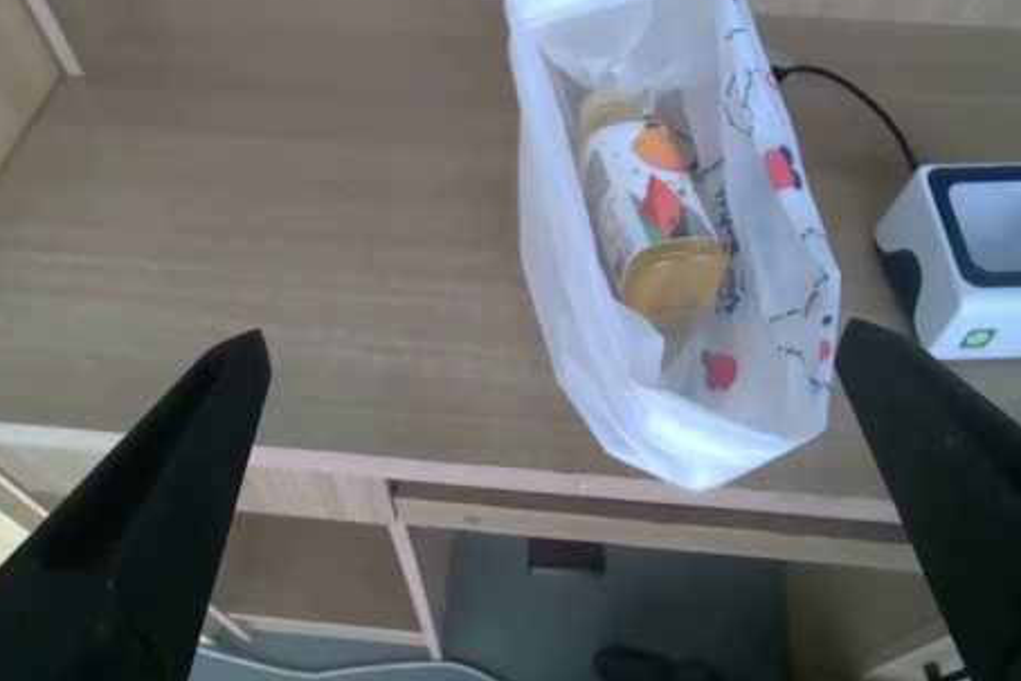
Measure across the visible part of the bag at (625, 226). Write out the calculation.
Actual size: about 16.5 cm
Opposite edges: (523, 259), (804, 170)
Size in pixels = sqrt((804 - 523)^2 + (259 - 170)^2) = 295 px
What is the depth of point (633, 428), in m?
0.352
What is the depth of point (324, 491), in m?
0.512
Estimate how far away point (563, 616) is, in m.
1.057
